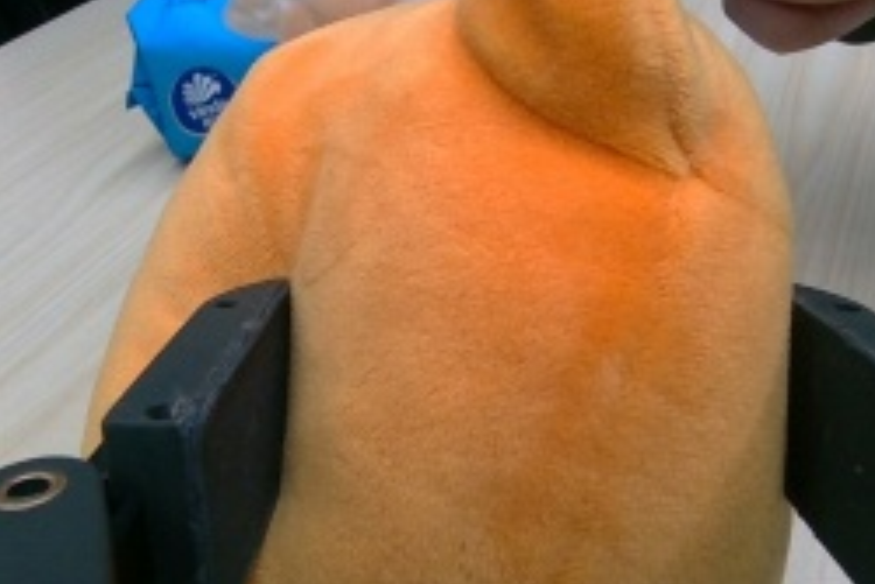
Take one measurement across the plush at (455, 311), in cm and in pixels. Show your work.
Real span ≈ 8.8 cm
Opposite edges: (124, 311), (789, 311)
Apparent span = 789 - 124 = 665 px
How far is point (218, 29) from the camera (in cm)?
30.0
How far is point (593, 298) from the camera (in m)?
0.078
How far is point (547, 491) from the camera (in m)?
0.076
